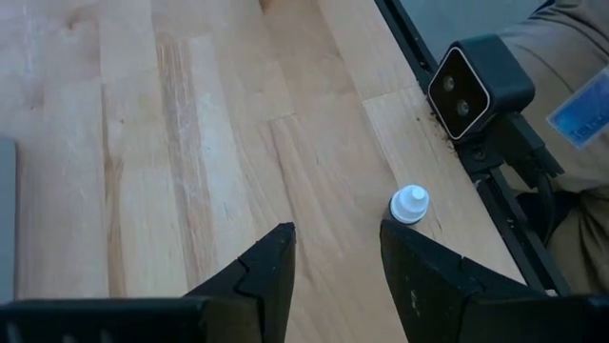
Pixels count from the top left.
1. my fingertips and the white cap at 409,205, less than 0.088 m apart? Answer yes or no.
yes
